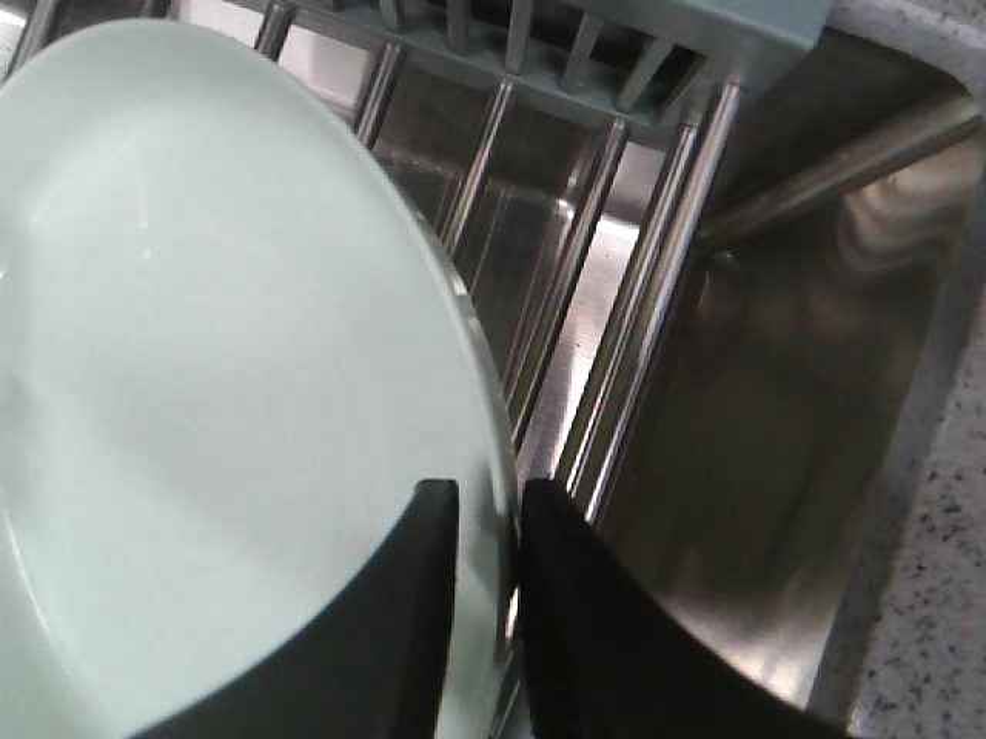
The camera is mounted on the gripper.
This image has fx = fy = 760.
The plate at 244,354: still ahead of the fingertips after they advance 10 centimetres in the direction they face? no
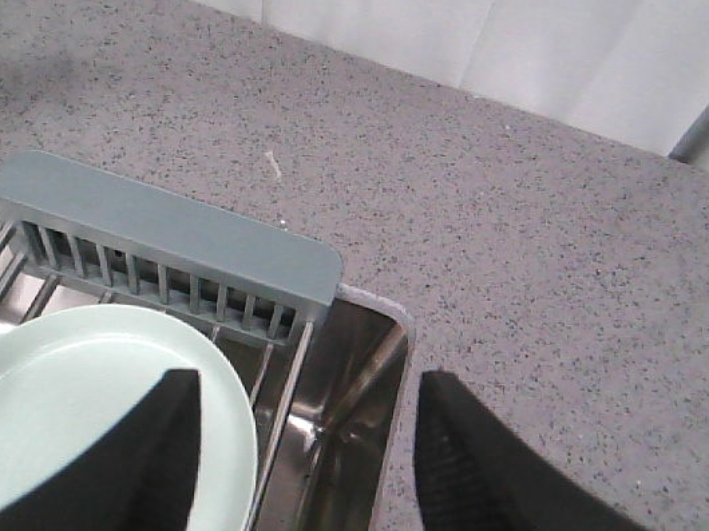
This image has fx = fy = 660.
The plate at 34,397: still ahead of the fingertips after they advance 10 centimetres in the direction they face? yes
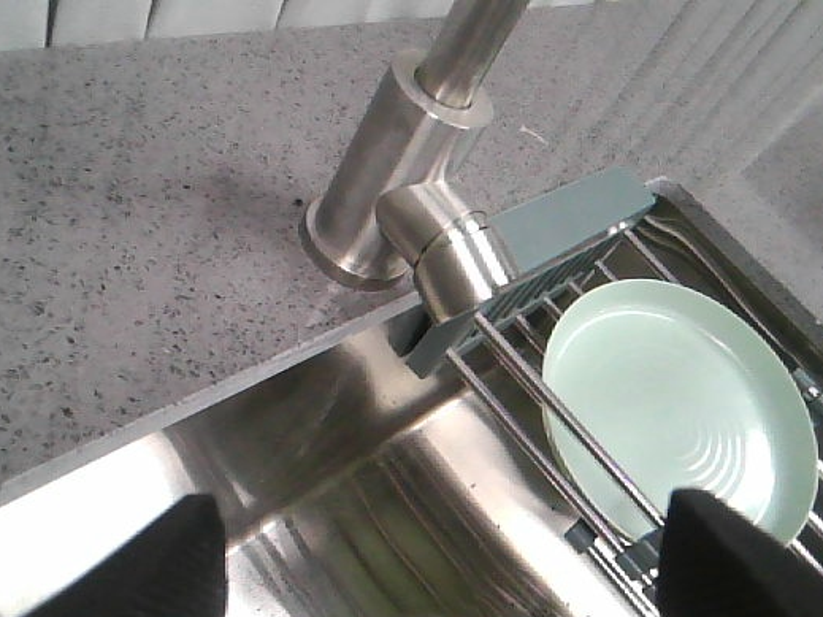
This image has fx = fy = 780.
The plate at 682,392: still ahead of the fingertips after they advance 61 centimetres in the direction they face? no
